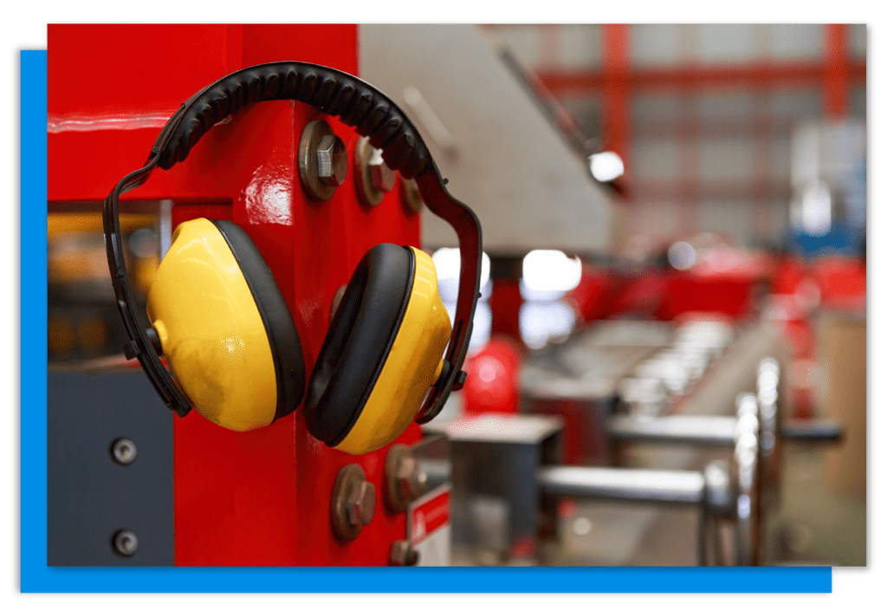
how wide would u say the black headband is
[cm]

18.5cm.

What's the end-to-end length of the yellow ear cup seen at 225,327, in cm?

10.5cm.

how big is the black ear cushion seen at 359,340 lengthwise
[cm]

10.4cm.

